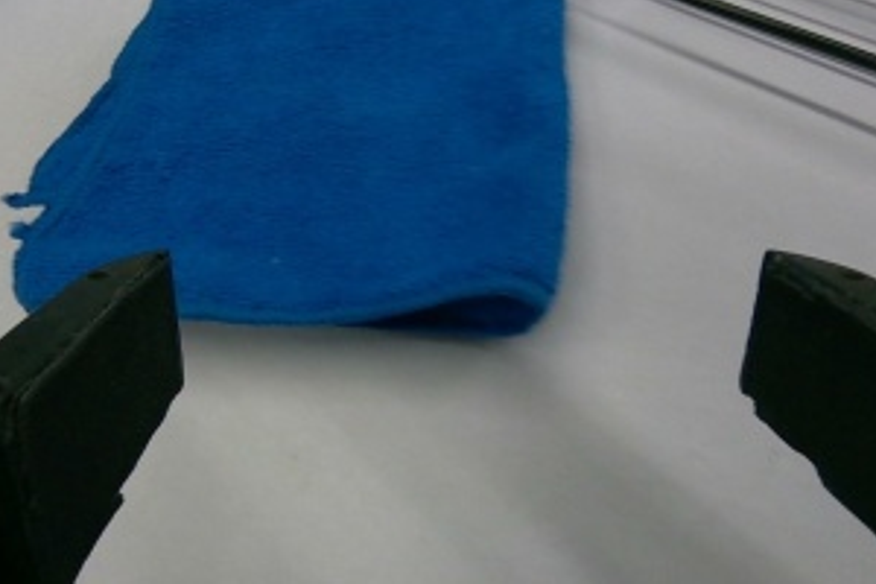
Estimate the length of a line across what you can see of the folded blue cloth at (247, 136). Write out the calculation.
True span ≈ 16.2 cm
Edges: (66, 134), (568, 142)
Span in the image = √((568 − 66)² + (142 − 134)²) = 502 px
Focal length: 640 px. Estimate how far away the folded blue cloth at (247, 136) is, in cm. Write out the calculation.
Distance from the camera = focal length × true span ÷ span in the image = 640 × 16.2 ÷ 502 = 20.7 cm
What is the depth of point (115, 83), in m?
0.224
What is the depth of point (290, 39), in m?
0.229
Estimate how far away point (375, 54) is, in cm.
21.7
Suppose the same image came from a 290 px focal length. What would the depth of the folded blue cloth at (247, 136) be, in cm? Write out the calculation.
Distance from the camera = focal length × true span ÷ span in the image = 290 × 16.2 ÷ 502 = 9.4 cm
